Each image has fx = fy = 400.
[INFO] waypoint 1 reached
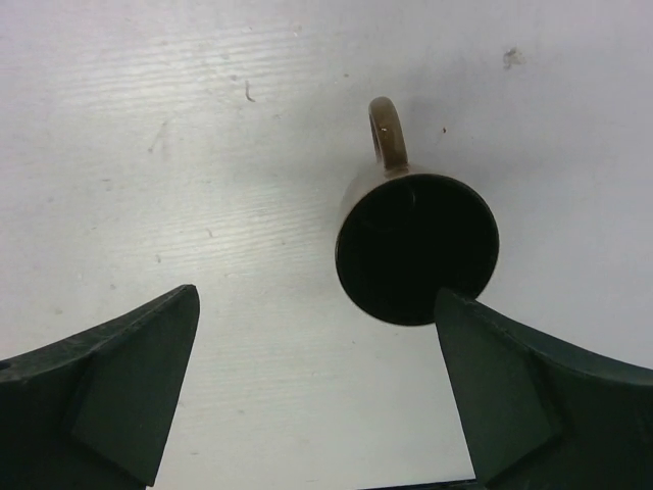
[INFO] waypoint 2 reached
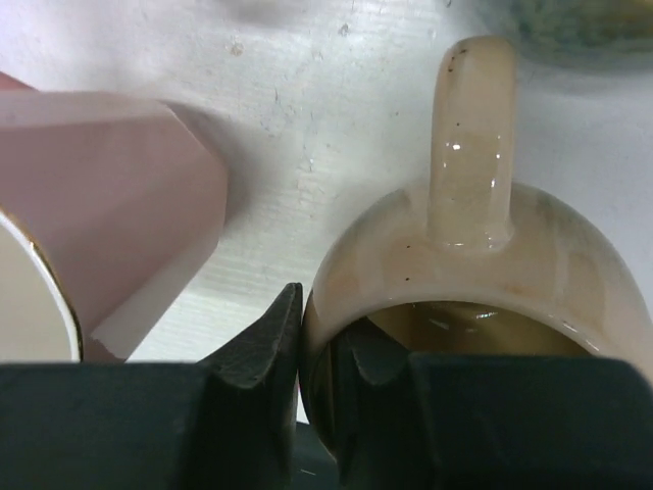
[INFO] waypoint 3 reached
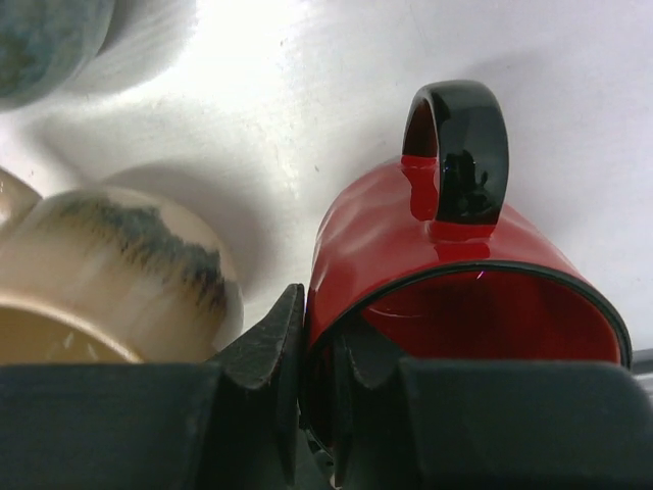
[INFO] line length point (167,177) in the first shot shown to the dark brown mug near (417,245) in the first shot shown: 5.9 inches
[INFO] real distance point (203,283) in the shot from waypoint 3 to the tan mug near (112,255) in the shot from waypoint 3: 1.2 inches
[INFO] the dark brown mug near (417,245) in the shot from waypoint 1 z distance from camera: 8.6 inches
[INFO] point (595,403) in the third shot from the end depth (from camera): 2.5 inches
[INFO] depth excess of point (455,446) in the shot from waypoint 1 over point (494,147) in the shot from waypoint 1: 3.3 inches
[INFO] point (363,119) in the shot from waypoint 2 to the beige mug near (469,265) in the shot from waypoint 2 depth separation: 3.0 inches
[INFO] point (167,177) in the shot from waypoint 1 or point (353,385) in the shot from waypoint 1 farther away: Point (353,385) in the shot from waypoint 1
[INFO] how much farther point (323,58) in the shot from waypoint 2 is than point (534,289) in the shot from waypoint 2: 2.9 inches
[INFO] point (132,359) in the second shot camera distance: 9.4 inches
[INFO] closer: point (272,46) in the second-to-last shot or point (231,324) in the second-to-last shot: Point (272,46) in the second-to-last shot
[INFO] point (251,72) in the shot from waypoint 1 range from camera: 8.5 inches
